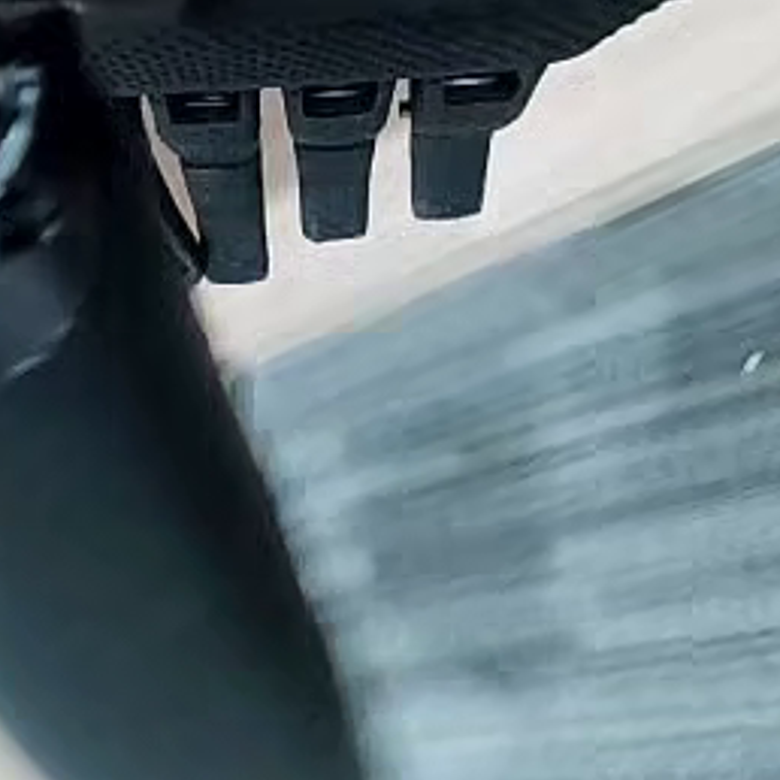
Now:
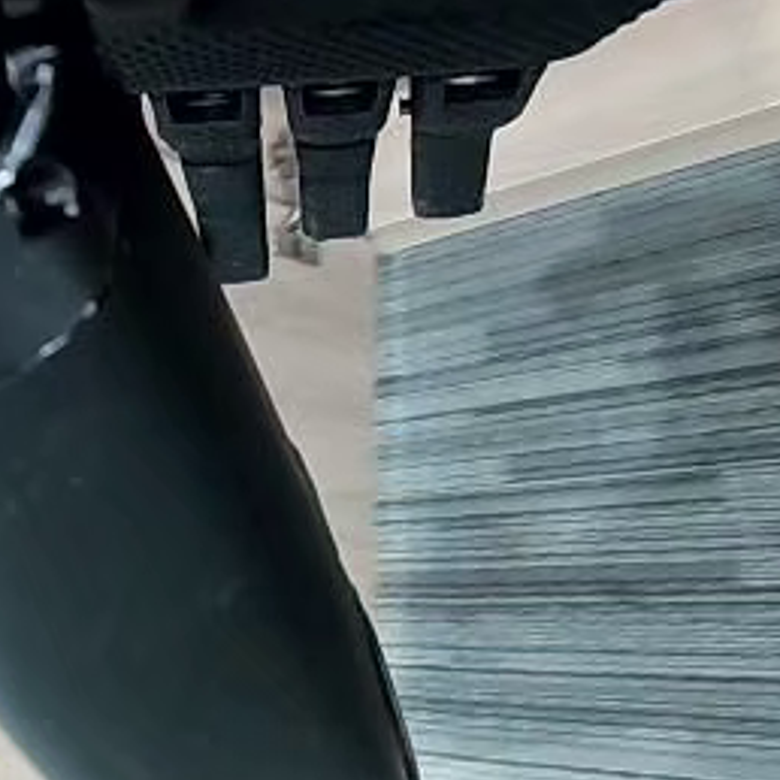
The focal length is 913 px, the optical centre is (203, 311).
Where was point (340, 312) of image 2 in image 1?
hidden
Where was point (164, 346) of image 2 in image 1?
on the gripper
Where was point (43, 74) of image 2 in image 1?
on the gripper
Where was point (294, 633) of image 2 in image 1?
on the gripper
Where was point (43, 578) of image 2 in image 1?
on the gripper
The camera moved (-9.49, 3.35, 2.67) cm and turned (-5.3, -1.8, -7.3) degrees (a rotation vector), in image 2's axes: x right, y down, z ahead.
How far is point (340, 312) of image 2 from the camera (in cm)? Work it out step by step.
Match in image 1: hidden, so can't triangulate
Estimated depth ≈ 72.5 cm
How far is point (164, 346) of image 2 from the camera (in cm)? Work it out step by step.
Match in image 1: it moves with the camera, so can't triangulate
Estimated depth ≈ 6.3 cm
